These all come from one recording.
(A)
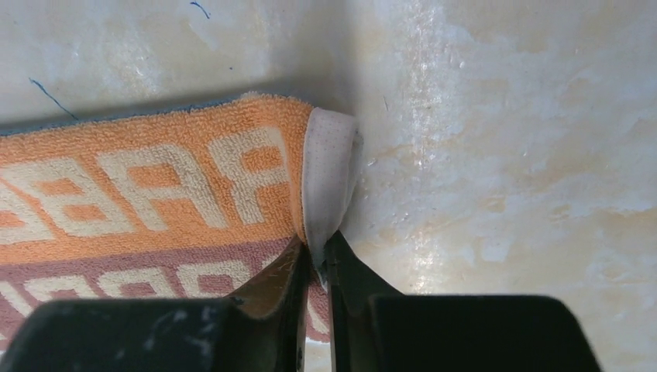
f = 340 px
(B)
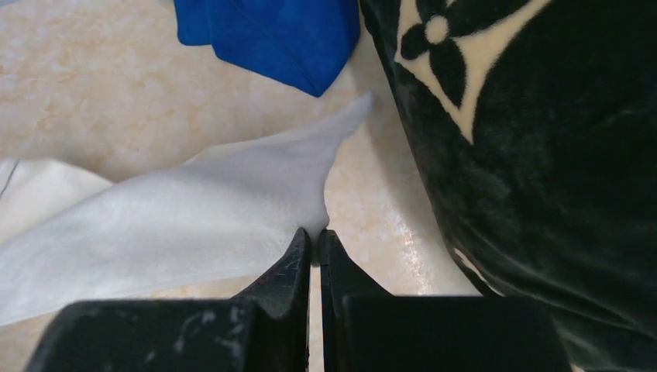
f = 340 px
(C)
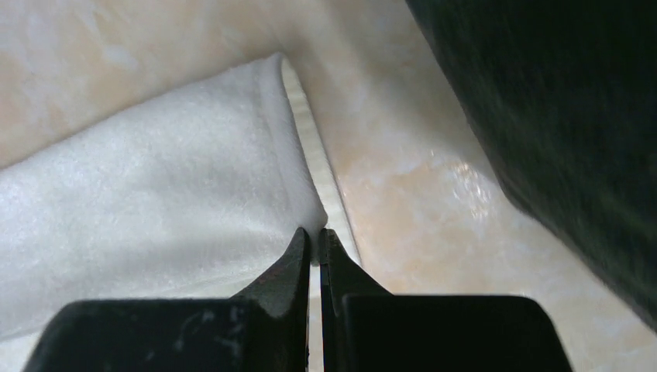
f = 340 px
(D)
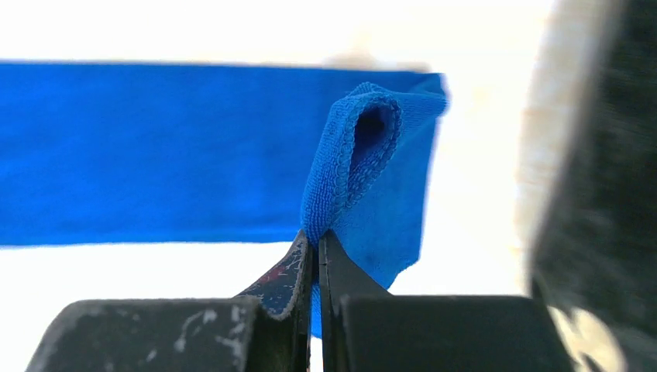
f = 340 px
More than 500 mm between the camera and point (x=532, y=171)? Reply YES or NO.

NO

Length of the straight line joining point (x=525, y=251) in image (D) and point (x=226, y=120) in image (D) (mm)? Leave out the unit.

322

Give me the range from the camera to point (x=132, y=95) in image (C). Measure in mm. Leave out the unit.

230

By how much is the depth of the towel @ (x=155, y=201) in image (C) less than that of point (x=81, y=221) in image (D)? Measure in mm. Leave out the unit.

87

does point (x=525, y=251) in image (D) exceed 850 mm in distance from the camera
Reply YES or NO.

NO

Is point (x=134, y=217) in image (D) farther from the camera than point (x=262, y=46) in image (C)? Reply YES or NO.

YES

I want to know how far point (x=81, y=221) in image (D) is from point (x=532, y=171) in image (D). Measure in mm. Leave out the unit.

412

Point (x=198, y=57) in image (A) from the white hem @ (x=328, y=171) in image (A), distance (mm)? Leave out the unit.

58

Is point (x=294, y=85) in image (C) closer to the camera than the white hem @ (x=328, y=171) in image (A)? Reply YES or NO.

NO

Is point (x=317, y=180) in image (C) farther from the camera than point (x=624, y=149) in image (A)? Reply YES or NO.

YES

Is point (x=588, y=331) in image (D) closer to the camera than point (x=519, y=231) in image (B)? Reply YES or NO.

NO

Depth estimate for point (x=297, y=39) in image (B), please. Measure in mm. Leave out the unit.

431

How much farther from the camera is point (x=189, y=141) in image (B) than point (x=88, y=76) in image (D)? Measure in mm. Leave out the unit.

197

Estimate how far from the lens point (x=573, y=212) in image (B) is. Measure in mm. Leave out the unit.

194

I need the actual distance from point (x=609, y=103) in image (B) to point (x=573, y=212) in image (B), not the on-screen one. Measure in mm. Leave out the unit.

62

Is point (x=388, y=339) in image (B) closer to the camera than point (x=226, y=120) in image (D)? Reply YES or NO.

YES

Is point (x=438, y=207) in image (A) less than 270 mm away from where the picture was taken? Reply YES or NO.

YES

